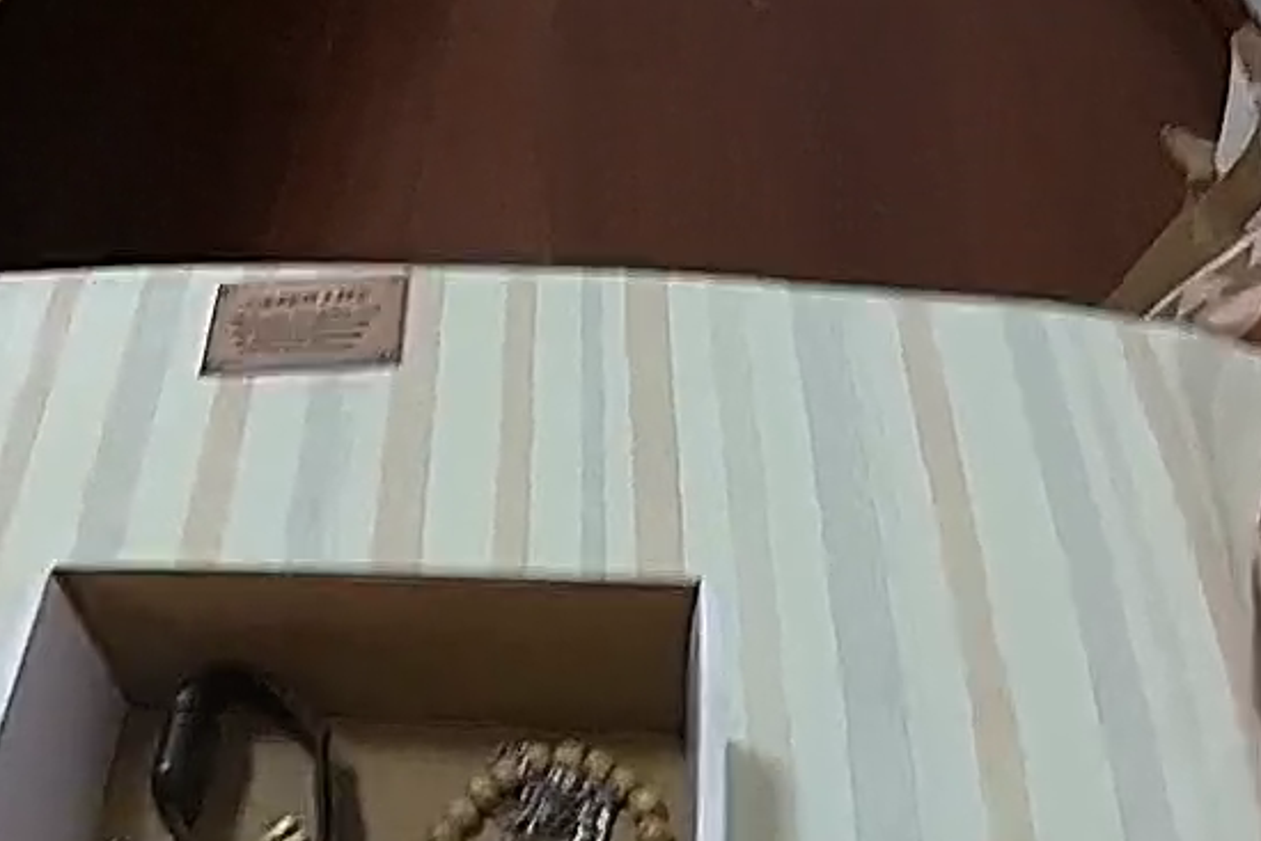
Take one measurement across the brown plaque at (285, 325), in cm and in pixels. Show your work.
True size ≈ 7.3 cm
Edge pixels: (212, 328), (405, 321)
Size in the image = sqrt((405 - 212)^2 + (328 - 321)^2) = 193 px
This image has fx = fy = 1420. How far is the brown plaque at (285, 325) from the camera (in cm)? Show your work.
Depth = focal length * true size / size in the image = 1420 * 7.3 / 193 = 53.7 cm
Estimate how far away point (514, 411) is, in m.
0.48
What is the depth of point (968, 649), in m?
0.41
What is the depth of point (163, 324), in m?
0.52
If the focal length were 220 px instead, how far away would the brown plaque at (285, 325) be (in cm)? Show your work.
Depth = focal length * true size / size in the image = 220 * 7.3 / 193 = 8.3 cm
